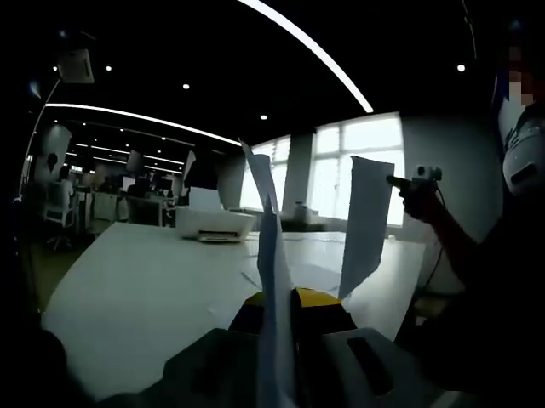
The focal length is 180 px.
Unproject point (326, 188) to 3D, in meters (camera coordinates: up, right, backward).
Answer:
(0.300, 0.702, -3.166)

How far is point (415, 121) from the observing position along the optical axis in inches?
81.48

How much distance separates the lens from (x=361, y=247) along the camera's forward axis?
0.339 meters

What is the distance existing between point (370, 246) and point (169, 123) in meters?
4.300

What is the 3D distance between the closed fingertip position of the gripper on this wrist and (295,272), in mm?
463

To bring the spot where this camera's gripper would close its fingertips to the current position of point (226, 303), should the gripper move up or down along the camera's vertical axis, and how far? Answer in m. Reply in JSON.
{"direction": "down", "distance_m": 0.141}

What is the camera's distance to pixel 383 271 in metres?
0.596

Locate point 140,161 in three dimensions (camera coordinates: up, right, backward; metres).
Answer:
(0.807, -2.687, -2.403)

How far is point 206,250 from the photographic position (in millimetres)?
658

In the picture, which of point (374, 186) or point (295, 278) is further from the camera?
point (295, 278)

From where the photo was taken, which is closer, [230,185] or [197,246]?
[197,246]

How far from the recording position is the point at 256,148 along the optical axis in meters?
4.811

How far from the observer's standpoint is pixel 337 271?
23.17 inches

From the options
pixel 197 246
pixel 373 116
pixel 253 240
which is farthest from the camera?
pixel 373 116

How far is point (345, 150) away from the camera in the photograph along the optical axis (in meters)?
2.960

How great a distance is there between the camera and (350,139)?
114.36 inches

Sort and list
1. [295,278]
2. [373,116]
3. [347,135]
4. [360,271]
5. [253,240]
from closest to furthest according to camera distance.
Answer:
[360,271]
[295,278]
[253,240]
[373,116]
[347,135]

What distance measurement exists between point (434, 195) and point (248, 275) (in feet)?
1.894

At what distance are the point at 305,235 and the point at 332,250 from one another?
0.676 metres

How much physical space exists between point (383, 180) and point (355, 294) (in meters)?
0.289

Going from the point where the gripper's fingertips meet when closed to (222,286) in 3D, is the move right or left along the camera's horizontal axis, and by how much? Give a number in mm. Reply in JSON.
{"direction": "left", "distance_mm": 148}

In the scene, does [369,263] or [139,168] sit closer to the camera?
[369,263]

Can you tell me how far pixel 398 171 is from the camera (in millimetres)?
2277

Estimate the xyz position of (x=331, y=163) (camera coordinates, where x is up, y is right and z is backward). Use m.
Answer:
(0.753, 0.805, -3.142)

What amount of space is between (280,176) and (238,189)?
1.788 meters

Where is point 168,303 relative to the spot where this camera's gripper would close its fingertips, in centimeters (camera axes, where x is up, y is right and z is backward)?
(-12.6, -21.2, -10.9)

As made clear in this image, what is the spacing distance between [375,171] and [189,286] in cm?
48.4
